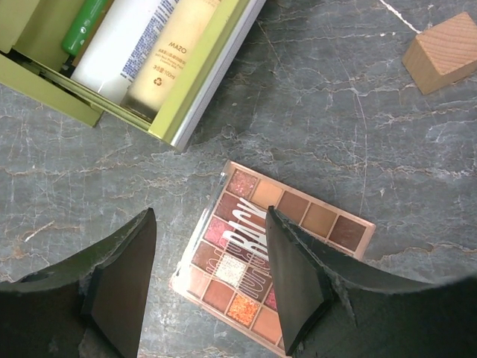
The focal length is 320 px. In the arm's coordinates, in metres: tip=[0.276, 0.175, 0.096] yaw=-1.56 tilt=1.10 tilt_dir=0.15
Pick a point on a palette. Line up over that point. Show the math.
Palette: pixel (223, 280)
Spot straight below the gripper: (242, 225)
Offset right in the picture ≈ -0.014 m
Offset up in the picture ≈ -0.038 m
Picture right, in the arm's axes = (cos(yaw), sin(yaw)) = (cos(-1.56), sin(-1.56)) = (0.011, -1.000)
Picture up, in the arm's axes = (-sin(yaw), cos(yaw)) = (1.000, 0.011)
Move = offset right × picture right + offset up × picture up = -0.014 × (0.011, -1.000) + (-0.038) × (1.000, 0.011) = (-0.038, 0.014) m
Target = tip + move = (0.276, 0.175) + (-0.038, 0.014) = (0.238, 0.189) m
Distance to move = √((-0.038)² + 0.014²) = 0.040 m
Lined up already (within 0.02 m)? 0.040 ≥ 0.02, so no
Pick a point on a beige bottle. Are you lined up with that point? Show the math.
Beige bottle: pixel (150, 87)
Spot straight below the gripper: (242, 225)
Offset right in the picture ≈ -0.048 m
Offset up in the picture ≈ 0.086 m
Picture right, in the arm's axes = (cos(yaw), sin(yaw)) = (cos(-1.56), sin(-1.56)) = (0.011, -1.000)
Picture up, in the arm's axes = (-sin(yaw), cos(yaw)) = (1.000, 0.011)
Move = offset right × picture right + offset up × picture up = -0.048 × (0.011, -1.000) + 0.086 × (1.000, 0.011) = (0.085, 0.049) m
Target = tip + move = (0.276, 0.175) + (0.085, 0.049) = (0.361, 0.224) m
Distance to move = √(0.085² + 0.049²) = 0.098 m
Lined up (within 0.02 m)? 0.098 ≥ 0.02, so no
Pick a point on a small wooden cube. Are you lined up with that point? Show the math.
Small wooden cube: pixel (451, 48)
Spot straight below the gripper: (242, 225)
Offset right in the picture ≈ 0.130 m
Offset up in the picture ≈ 0.098 m
Picture right, in the arm's axes = (cos(yaw), sin(yaw)) = (cos(-1.56), sin(-1.56)) = (0.011, -1.000)
Picture up, in the arm's axes = (-sin(yaw), cos(yaw)) = (1.000, 0.011)
Move = offset right × picture right + offset up × picture up = 0.130 × (0.011, -1.000) + 0.098 × (1.000, 0.011) = (0.099, -0.129) m
Target = tip + move = (0.276, 0.175) + (0.099, -0.129) = (0.375, 0.046) m
Distance to move = √(0.099² + (-0.129)²) = 0.163 m
Lined up (within 0.02 m)? 0.163 ≥ 0.02, so no
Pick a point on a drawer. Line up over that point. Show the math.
Drawer: pixel (58, 89)
Spot straight below the gripper: (242, 225)
Offset right in the picture ≈ -0.123 m
Offset up in the picture ≈ 0.096 m
Picture right, in the arm's axes = (cos(yaw), sin(yaw)) = (cos(-1.56), sin(-1.56)) = (0.011, -1.000)
Picture up, in the arm's axes = (-sin(yaw), cos(yaw)) = (1.000, 0.011)
Move = offset right × picture right + offset up × picture up = -0.123 × (0.011, -1.000) + 0.096 × (1.000, 0.011) = (0.095, 0.124) m
Target = tip + move = (0.276, 0.175) + (0.095, 0.124) = (0.371, 0.299) m
Distance to move = √(0.095² + 0.124²) = 0.156 m
Lined up already (within 0.02 m)? 0.156 ≥ 0.02, so no
